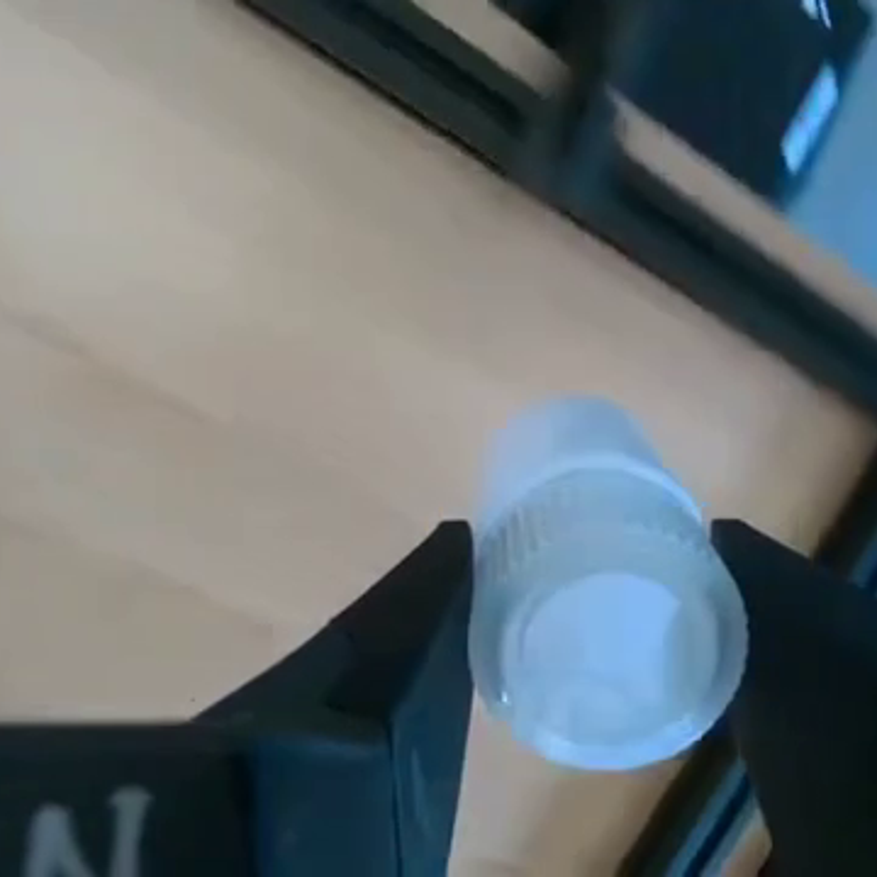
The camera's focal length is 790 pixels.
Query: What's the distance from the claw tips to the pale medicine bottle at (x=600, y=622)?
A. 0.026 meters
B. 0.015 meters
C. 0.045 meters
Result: A
